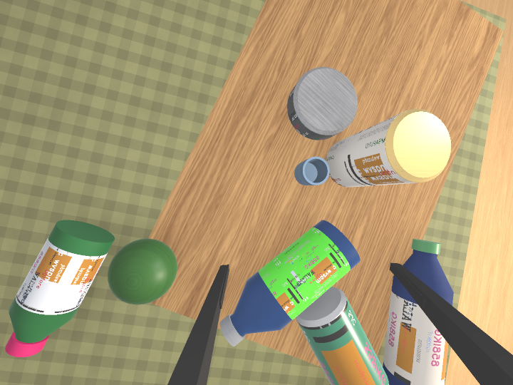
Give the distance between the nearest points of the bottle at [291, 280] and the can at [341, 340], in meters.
0.005 m

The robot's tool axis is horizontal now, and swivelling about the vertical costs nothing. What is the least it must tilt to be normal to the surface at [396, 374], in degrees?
16°

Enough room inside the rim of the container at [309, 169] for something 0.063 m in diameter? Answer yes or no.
no

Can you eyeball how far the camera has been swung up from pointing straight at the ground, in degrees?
9°

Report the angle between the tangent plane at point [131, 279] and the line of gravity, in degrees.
84°

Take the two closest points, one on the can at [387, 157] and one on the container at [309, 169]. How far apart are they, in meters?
0.011 m

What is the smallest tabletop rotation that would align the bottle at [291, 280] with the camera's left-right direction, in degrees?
36°

